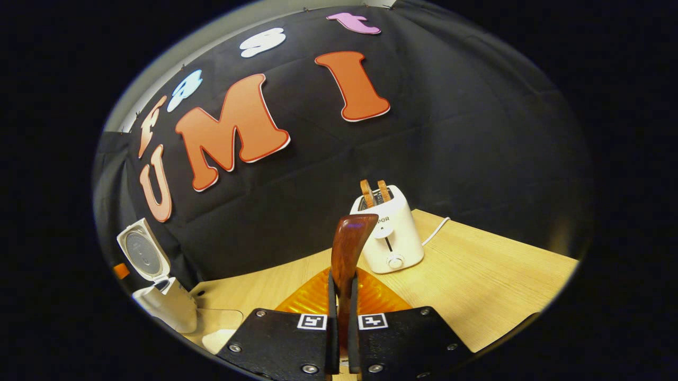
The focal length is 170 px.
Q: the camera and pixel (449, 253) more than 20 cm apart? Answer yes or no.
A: yes
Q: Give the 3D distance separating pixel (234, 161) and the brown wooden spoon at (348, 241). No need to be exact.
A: 44 cm
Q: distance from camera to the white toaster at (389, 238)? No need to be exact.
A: 29 cm
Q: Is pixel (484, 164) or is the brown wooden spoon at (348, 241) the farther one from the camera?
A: pixel (484, 164)
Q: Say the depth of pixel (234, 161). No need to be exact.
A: 40 cm
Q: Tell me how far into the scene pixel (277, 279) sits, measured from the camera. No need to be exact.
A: 44 cm
